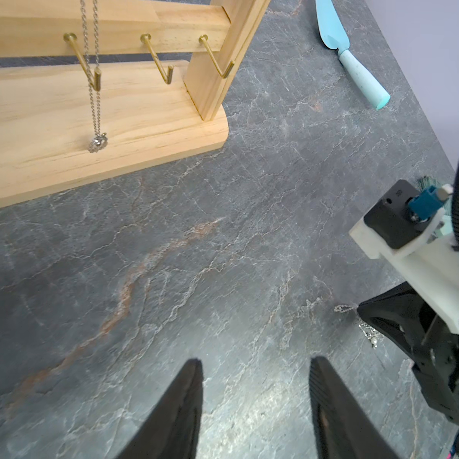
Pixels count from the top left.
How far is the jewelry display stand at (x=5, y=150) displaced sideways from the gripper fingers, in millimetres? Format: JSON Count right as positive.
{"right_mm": -158}
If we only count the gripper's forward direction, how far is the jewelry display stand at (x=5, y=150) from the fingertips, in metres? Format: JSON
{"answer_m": 0.106}
